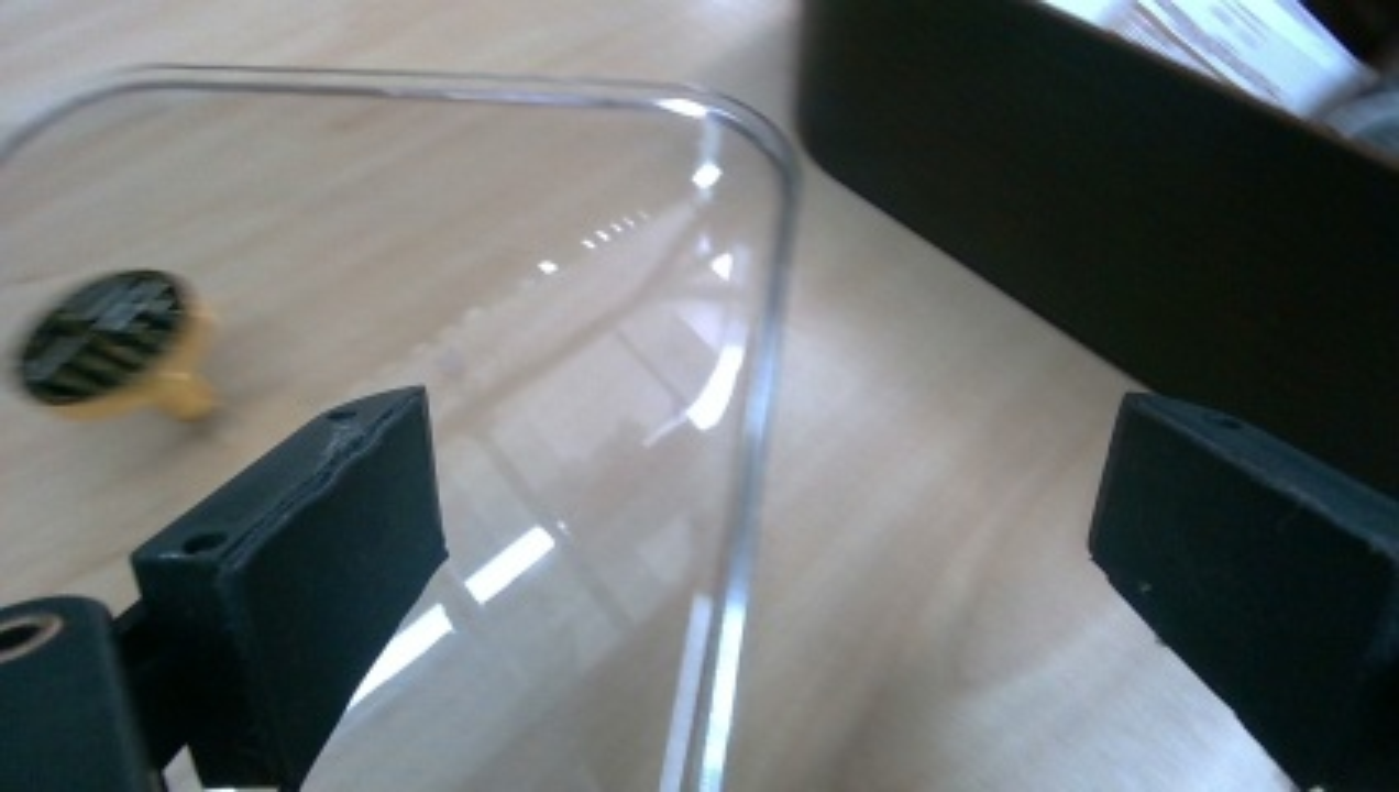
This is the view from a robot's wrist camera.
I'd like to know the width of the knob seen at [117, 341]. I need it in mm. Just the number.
33
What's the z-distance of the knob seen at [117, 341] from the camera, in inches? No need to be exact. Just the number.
5
